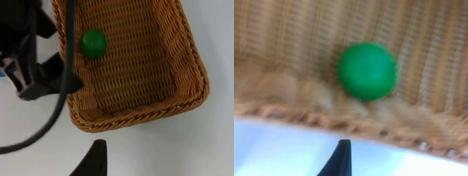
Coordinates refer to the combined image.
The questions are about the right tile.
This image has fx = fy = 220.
How far into the scene is the ball @ (366, 70), counting from the camera?
(1) 15.0 cm
(2) 9.8 cm
(1) 15.0 cm
Would a 6 cm slot accommodate the ball @ (366, 70) widthwise?
(1) Yes
(2) No
(1) Yes
